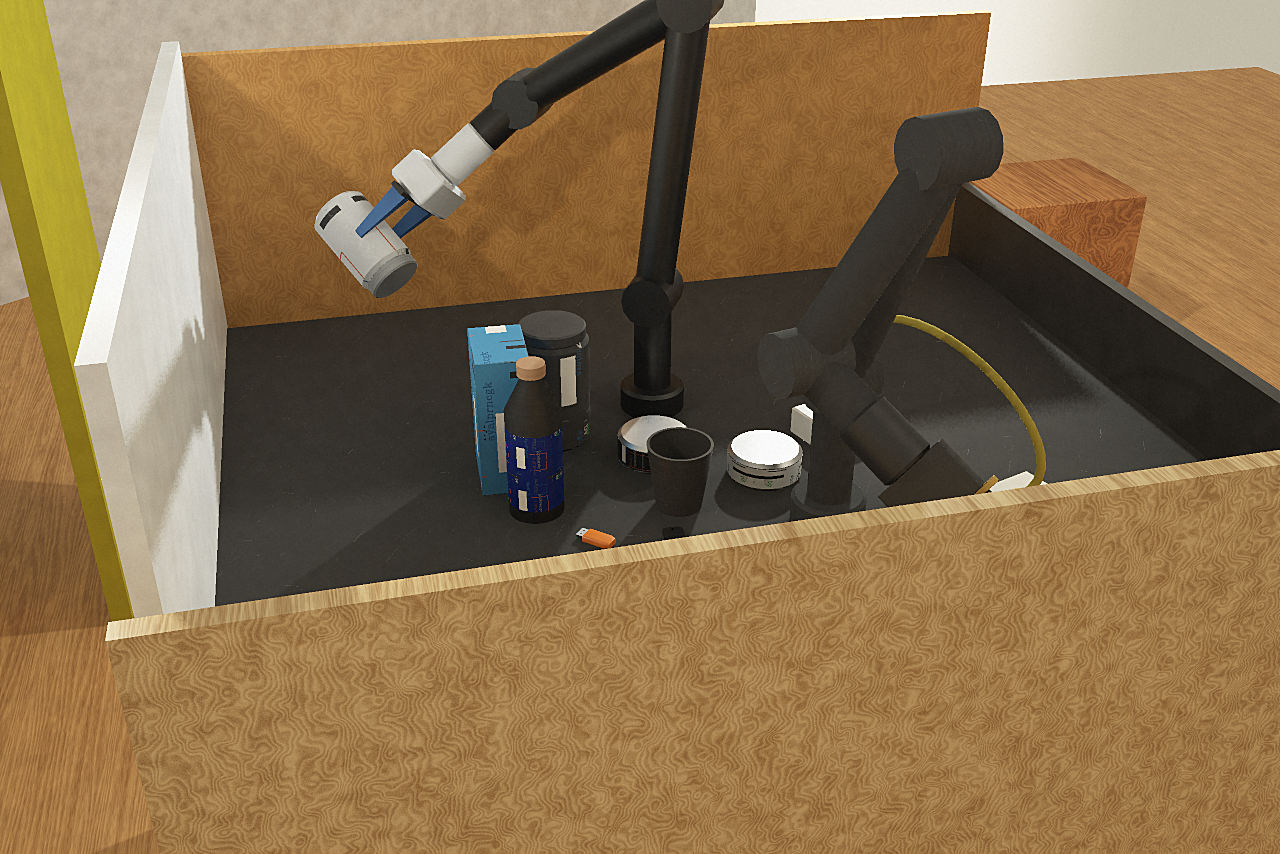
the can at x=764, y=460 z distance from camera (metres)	1.43
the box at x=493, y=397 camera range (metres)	1.37
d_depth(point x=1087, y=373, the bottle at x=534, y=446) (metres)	0.36
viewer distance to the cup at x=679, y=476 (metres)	1.36
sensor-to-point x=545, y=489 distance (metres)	1.36
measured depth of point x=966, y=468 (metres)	1.11
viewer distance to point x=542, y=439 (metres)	1.33
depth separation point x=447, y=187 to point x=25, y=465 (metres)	1.61
